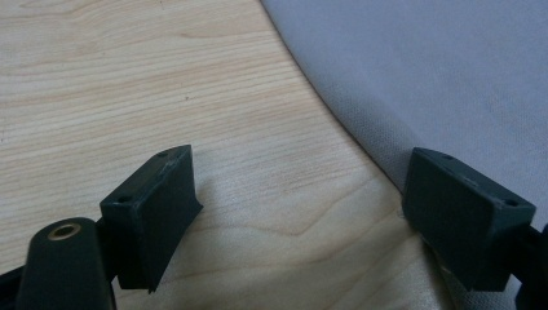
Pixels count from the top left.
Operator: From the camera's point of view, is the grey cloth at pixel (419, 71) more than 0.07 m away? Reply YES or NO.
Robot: YES
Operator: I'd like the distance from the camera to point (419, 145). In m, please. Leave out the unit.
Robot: 0.098
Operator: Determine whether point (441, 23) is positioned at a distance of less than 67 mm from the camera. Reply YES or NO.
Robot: NO
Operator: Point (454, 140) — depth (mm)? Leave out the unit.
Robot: 103
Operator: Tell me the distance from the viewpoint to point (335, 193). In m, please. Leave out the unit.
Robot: 0.104
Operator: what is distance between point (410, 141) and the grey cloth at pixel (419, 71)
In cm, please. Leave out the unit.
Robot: 4.4
